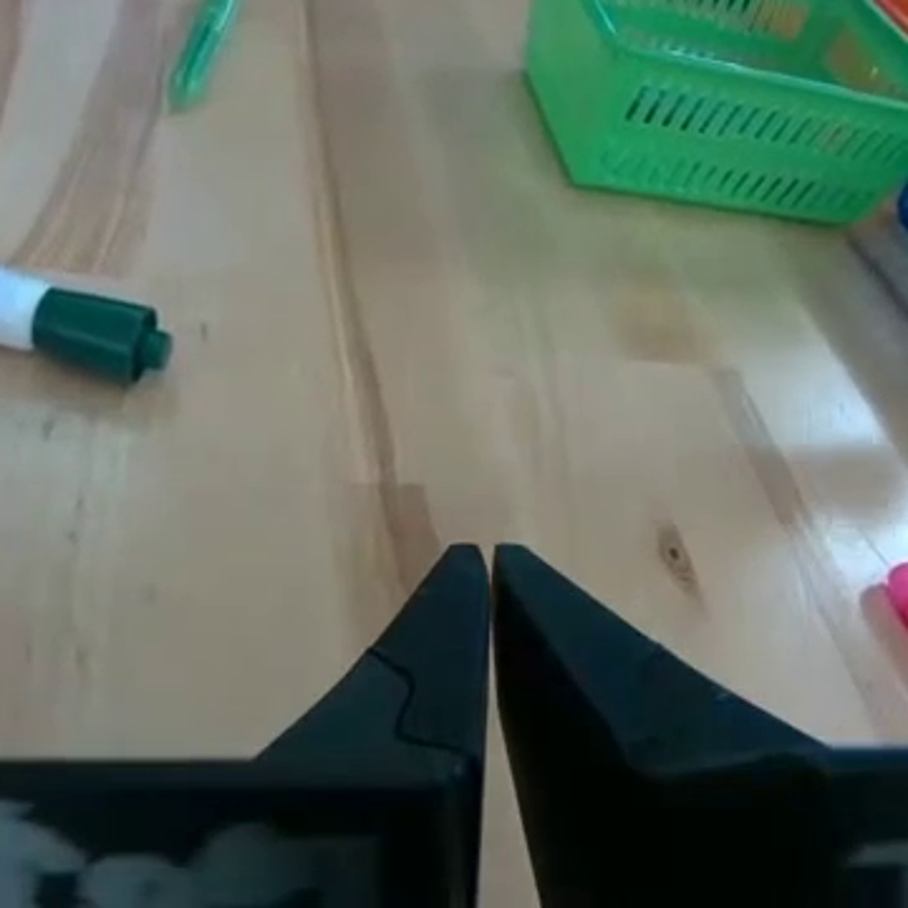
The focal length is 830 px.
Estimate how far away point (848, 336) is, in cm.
28.2
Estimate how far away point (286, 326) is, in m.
0.22
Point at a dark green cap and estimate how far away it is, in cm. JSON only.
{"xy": [94, 331], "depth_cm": 18.0}
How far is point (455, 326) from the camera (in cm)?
23.3
